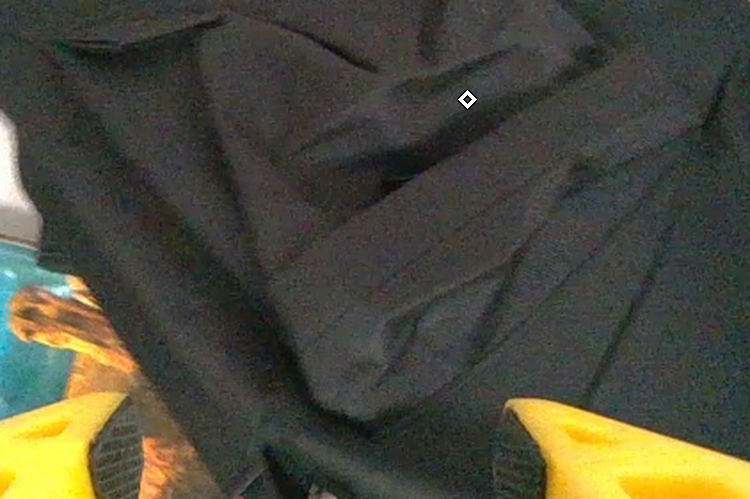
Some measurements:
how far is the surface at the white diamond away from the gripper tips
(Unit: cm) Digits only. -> 23.3
